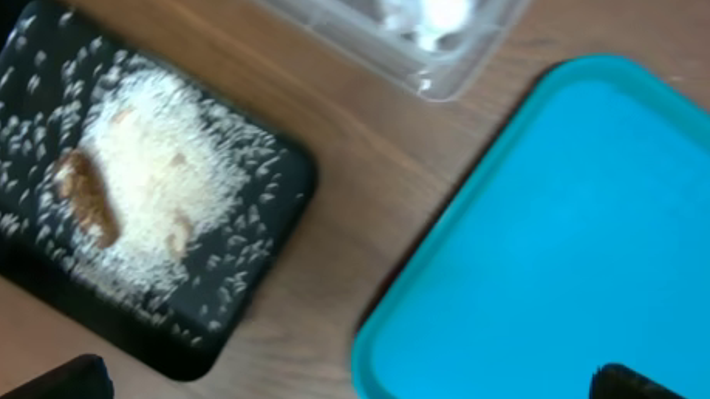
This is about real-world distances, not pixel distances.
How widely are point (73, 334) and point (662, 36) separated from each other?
0.49 m

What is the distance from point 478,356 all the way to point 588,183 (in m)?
0.15

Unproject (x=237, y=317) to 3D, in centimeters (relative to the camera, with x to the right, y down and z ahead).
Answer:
(-8.7, 8.8, 37.2)

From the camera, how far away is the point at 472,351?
36.8 cm

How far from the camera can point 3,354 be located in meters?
0.38

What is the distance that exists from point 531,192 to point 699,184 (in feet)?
0.39

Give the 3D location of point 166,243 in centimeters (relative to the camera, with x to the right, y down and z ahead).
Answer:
(-14.0, 3.3, 37.0)

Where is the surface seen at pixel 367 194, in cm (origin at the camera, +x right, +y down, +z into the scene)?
(0.9, -0.4, 36.7)

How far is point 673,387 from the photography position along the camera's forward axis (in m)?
0.36

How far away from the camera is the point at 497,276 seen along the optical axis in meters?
0.36

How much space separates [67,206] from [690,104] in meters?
0.45

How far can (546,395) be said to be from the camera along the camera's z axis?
0.37 meters

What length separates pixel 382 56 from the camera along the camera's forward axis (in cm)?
35.9

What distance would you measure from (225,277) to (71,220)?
0.12 m

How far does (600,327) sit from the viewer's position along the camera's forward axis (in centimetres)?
36.3

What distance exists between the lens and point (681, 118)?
34.8 cm

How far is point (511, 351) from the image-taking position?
14.44 inches

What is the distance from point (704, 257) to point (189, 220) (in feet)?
1.23
